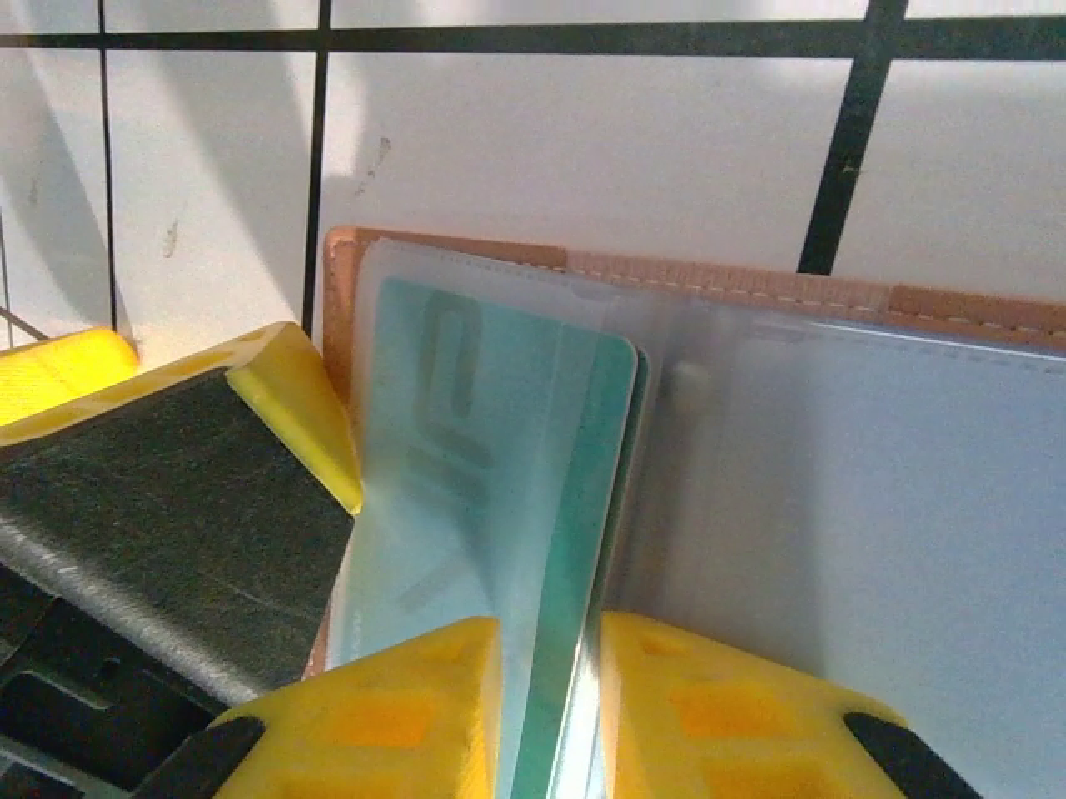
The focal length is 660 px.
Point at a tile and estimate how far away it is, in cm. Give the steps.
Position in the image: (960, 192)
Edges: (950, 287), (953, 62)
Apparent size = √((953 - 950)² + (287 - 62)²) = 225 px
Real size ≈ 2.3 cm
Depth = focal length × real size / apparent size = 660 × 2.3 / 225 = 6.7 cm
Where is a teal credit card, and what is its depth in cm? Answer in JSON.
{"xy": [497, 406], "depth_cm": 10.5}
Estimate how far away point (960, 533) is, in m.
0.07
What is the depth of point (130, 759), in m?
0.09
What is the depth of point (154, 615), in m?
0.09
